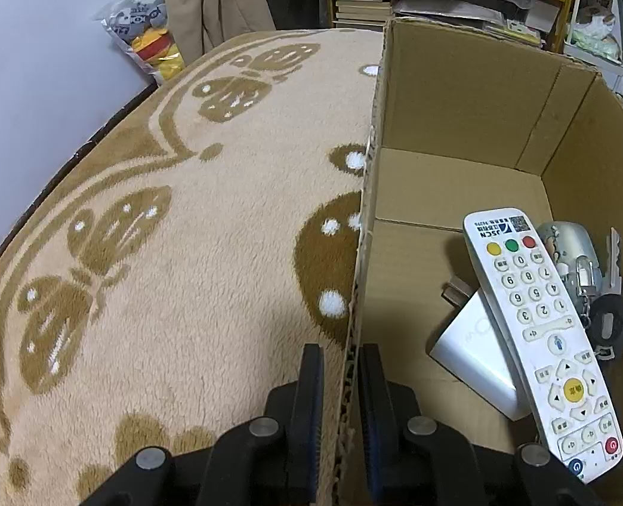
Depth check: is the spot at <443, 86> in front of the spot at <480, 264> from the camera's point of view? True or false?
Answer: False
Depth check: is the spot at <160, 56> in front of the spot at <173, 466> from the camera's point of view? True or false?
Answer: False
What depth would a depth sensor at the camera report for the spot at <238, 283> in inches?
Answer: 8.8
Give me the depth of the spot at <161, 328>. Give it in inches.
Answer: 8.4
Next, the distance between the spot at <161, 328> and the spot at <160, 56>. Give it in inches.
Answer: 40.5
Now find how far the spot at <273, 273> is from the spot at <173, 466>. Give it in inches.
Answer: 6.4
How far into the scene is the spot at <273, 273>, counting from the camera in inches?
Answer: 8.9
